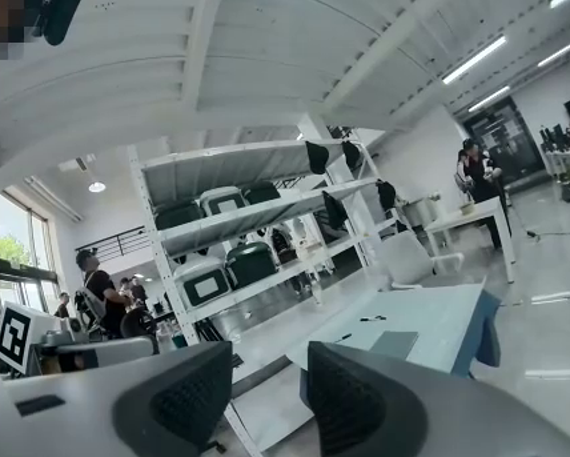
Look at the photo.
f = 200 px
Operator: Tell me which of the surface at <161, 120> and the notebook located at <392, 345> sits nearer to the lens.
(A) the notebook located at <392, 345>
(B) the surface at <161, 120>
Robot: A
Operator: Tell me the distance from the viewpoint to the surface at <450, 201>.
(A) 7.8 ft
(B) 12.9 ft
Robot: B
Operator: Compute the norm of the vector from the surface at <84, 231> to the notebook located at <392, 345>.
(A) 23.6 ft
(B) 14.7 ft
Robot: A
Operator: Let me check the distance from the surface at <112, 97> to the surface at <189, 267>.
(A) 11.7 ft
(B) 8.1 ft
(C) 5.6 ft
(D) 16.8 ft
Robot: C
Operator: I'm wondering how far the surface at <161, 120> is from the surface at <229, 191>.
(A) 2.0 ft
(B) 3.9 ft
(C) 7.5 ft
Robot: B
